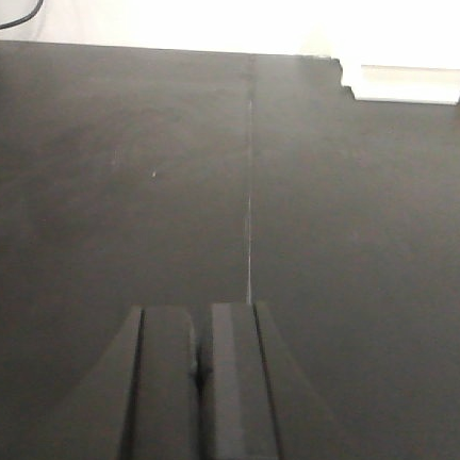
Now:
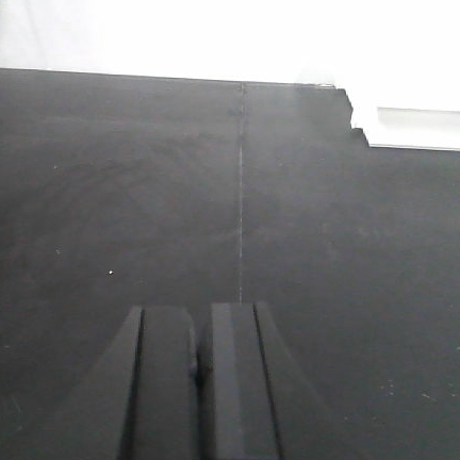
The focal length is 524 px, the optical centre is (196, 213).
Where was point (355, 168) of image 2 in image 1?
[342, 114]
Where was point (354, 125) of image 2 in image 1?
[343, 83]
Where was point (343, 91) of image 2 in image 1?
[337, 60]
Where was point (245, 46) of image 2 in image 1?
[255, 23]
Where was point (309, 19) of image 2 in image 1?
[309, 0]
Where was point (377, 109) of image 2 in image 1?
[361, 66]
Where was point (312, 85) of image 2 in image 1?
[311, 56]
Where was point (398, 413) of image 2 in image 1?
[356, 249]
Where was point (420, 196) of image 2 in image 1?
[392, 132]
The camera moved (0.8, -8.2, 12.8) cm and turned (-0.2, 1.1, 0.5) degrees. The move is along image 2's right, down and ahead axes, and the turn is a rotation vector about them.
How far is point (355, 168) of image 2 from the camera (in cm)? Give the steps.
In image 1: (342, 114)
Lens distortion: small
With the camera's turn undone = (342, 114) rotated by (0.2, -1.1, -0.5) degrees = (330, 111)
Shift in y = 111 - 168 = -57 px
Pixels from centre = 111 - 213 = -102 px
Depth = (focal length * move down - pixels from centre * move ahead) / shift = (524 * (-8.2) - (-102) * 12.8) / (-57) = (-4296.8 - (-1305.6)) / (-57) = -2991.2 / (-57) = 52.5 cm
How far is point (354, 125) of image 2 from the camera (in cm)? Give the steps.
In image 1: (343, 83)
Lens distortion: small
With the camera's turn undone = (343, 83) rotated by (0.2, -1.1, -0.5) degrees = (331, 81)
Shift in y = 81 - 125 = -44 px
Pixels from centre = 81 - 213 = -132 px
Depth = (focal length * move down - pixels from centre * move ahead) / shift = (524 * (-8.2) - (-132) * 12.8) / (-44) = (-4296.8 - (-1689.6)) / (-44) = -2607.2 / (-44) = 59.3 cm
